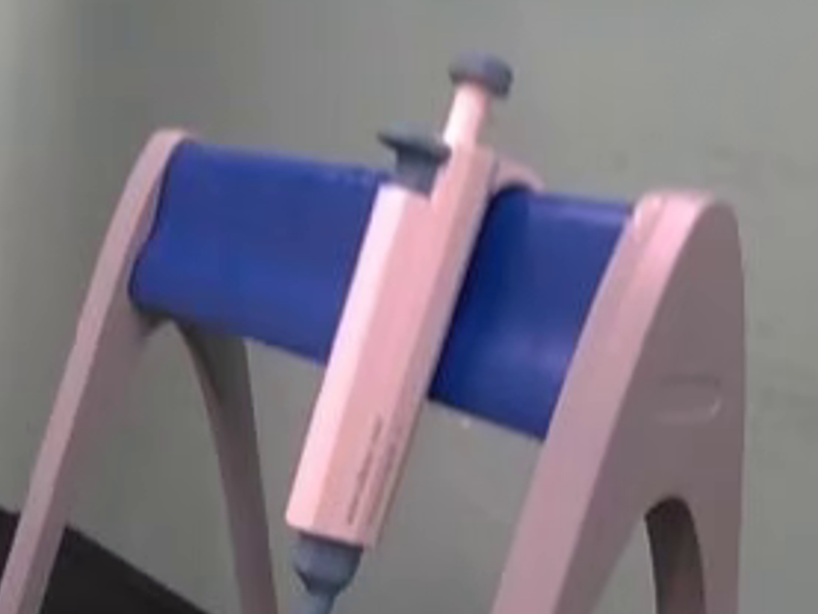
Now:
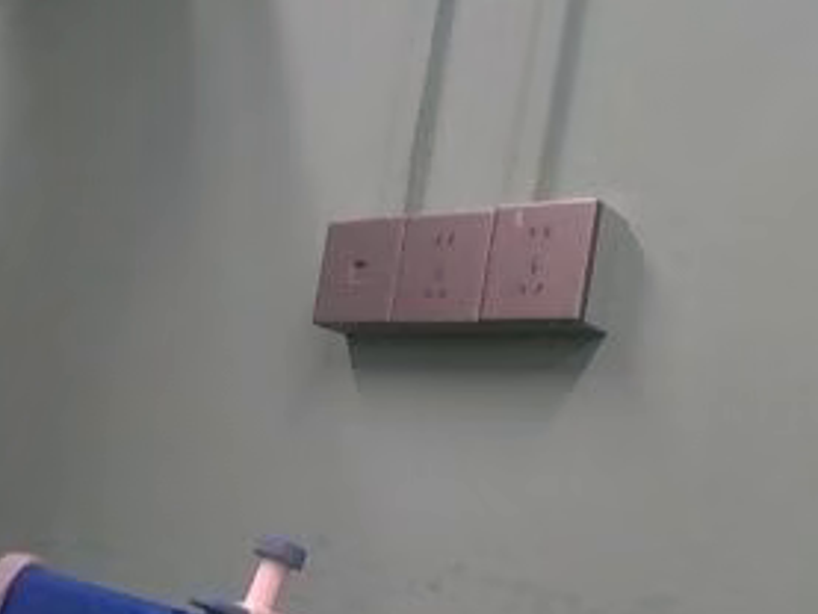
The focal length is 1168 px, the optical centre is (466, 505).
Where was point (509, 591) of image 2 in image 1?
[709, 158]
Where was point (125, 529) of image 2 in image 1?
[274, 130]
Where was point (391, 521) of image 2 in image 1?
[567, 88]
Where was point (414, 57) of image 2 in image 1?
out of view
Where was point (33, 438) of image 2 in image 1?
[164, 37]
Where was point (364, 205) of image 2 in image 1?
out of view
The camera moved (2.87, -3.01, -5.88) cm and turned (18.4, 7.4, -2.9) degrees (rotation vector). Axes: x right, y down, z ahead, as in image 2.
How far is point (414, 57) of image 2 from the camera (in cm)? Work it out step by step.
Same point in image 1: out of view, so can't triangulate
Depth by eye: about 98.6 cm
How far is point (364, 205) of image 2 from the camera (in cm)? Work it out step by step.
Same point in image 1: out of view, so can't triangulate
Depth by eye: about 99.4 cm
